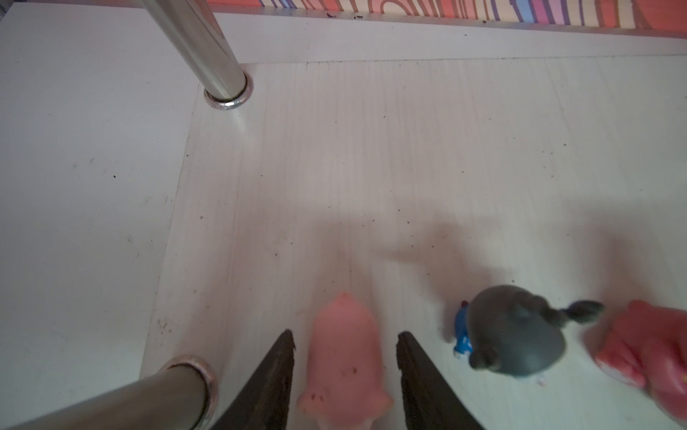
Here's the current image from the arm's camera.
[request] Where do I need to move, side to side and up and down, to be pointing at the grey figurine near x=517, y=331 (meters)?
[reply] right by 0.055, then up by 0.021
